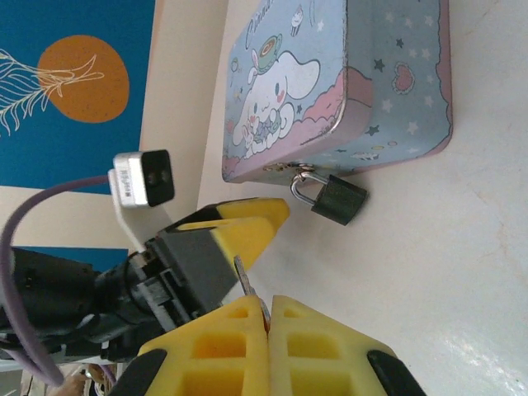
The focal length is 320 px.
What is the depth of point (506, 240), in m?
0.143
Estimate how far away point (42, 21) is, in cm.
57.8
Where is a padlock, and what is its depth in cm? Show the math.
Pixel: (340, 200)
Edges: (293, 179), (358, 209)
Size in the image = √((358 - 293)² + (209 - 179)²) = 72 px
Real size ≈ 5.0 cm
Depth = focal length · real size / size in the image = 320 · 5.0 / 72 = 22.2 cm
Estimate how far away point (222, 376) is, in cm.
6.0
